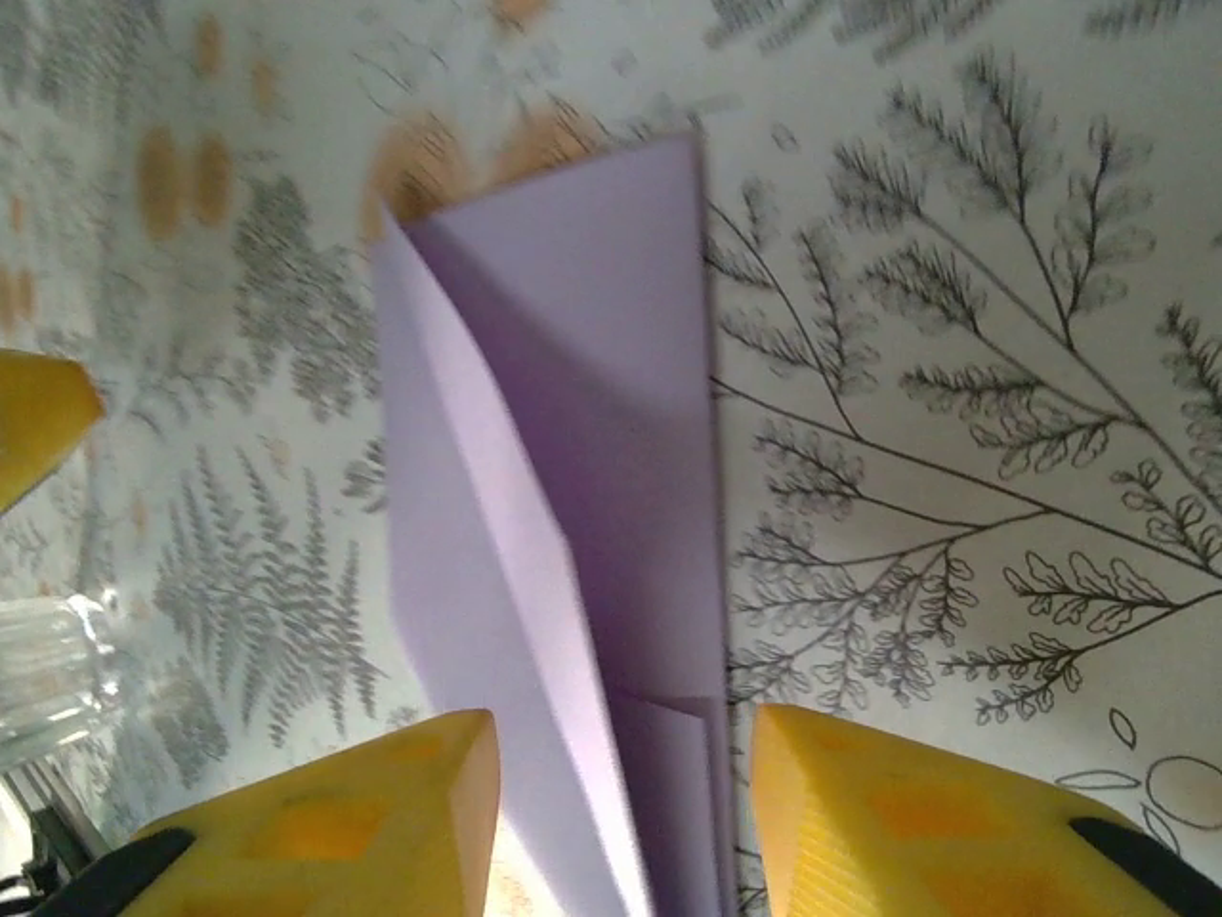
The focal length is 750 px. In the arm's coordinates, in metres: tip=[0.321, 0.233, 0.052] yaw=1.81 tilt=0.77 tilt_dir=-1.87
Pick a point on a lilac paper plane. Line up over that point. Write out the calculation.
Lilac paper plane: at (545, 316)
Where the gripper would land: (777, 655)
Offset right in the image ≈ -0.049 m
Offset up in the image ≈ 0.059 m
Image right, in the arm's axes = (cos(yaw), sin(yaw)) = (cos(1.81), sin(1.81)) = (-0.237, 0.972)
Image up, in the arm's axes = (-sin(yaw), cos(yaw)) = (-0.972, -0.237)
Move = offset right · image right + offset up · image up = -0.049 · (-0.237, 0.972) + 0.059 · (-0.972, -0.237) = (-0.046, -0.062) m
Goal = tip + move = (0.321, 0.233) + (-0.046, -0.062) = (0.275, 0.171) m
Length of the move = √((-0.046)² + (-0.062)²) = 0.077 m
Lined up already (within 0.02 m)? 0.077 ≥ 0.02, so no
